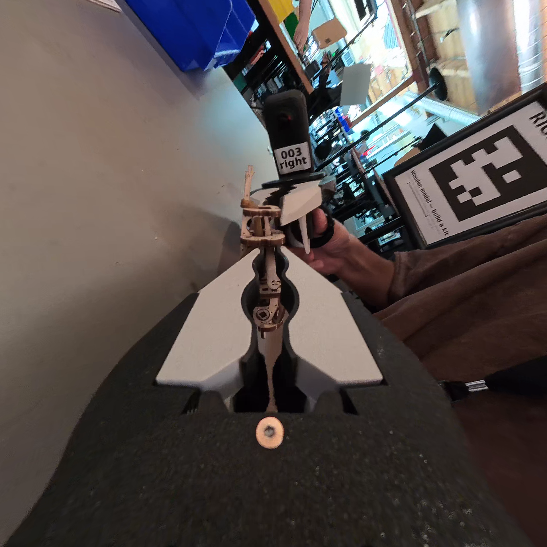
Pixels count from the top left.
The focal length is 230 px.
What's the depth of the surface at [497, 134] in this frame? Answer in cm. About 46.9 cm.
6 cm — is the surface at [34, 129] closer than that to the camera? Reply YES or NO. NO.
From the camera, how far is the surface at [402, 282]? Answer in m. About 0.377 m.
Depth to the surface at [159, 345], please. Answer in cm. About 7.4 cm.
